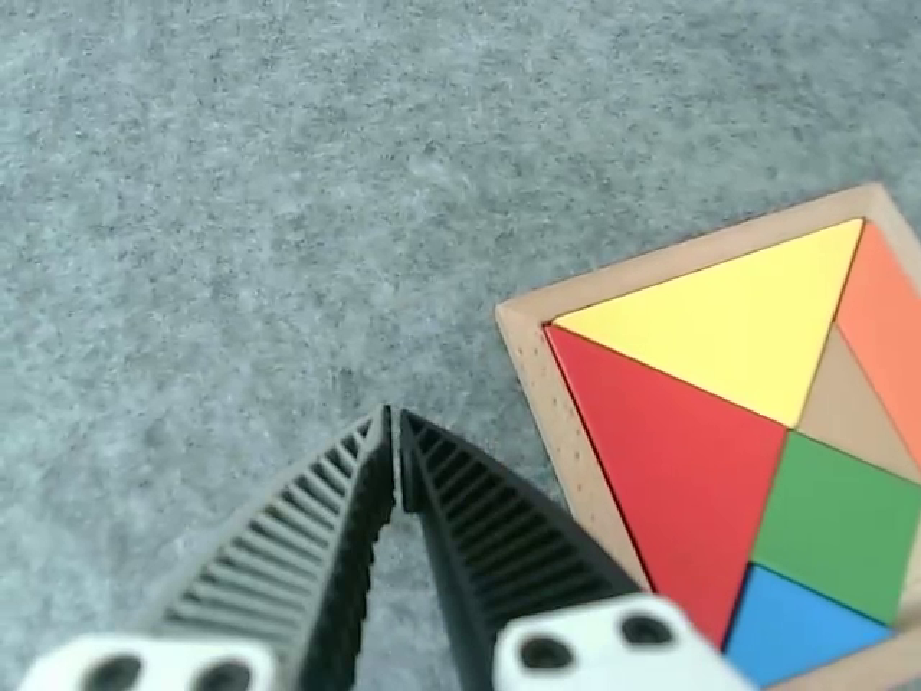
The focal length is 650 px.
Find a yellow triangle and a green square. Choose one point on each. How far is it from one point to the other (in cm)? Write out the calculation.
Yellow triangle: pixel (721, 324), depth ~ 17.7 cm
Green square: pixel (842, 526), depth ~ 16.1 cm
Gap in the image plane ~ 5.5 cm
Depth gap = 17.7 - 16.1 = 1.6 cm
Distance = sqrt(gap in the image plane**2 + depth gap**2) = sqrt(5.5**2 + 1.6**2) = 5.7 cm
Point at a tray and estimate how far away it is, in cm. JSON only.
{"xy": [525, 360], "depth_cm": 17.3}
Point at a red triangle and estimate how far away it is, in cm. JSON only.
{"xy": [661, 475], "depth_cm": 16.4}
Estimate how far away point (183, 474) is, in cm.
16.6
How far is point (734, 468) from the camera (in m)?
0.165
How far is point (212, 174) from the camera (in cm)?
19.4
